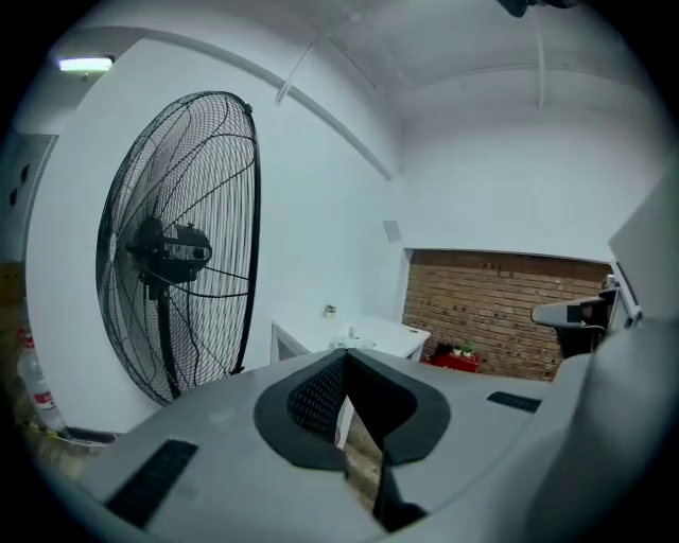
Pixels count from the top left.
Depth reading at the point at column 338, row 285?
1.091 m

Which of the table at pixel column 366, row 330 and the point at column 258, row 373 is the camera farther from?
The table at pixel column 366, row 330

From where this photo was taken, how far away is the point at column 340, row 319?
0.990 m

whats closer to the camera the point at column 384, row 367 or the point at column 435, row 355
The point at column 384, row 367

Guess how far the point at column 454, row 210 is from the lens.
1.135 m

